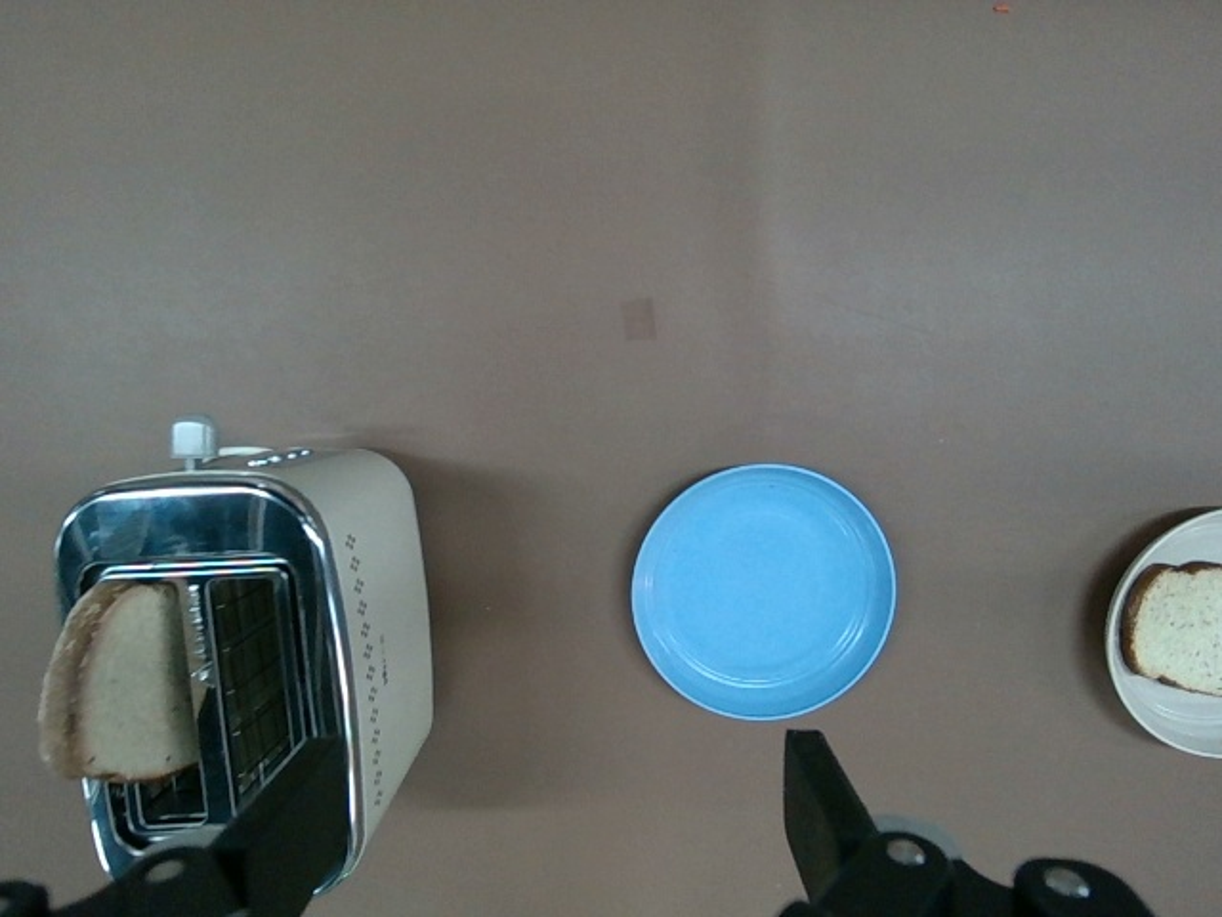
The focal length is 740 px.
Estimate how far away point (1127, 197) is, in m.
0.541
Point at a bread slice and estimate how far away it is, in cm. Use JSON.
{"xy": [1173, 602], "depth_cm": 55.9}
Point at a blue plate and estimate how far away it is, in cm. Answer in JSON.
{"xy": [766, 568], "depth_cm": 56.9}
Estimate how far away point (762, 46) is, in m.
0.530
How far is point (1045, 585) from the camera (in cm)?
57.6
